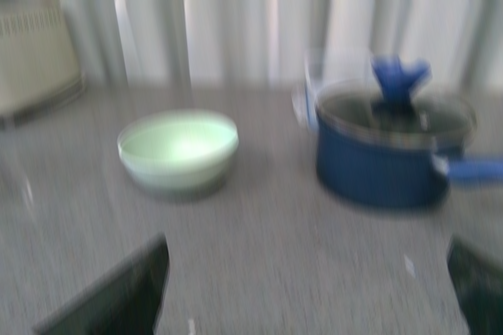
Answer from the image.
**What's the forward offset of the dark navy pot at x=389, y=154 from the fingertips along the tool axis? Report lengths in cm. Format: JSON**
{"estimate_cm": 20.9}

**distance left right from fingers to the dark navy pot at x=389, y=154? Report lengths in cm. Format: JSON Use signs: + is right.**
{"right_cm": 10.1}

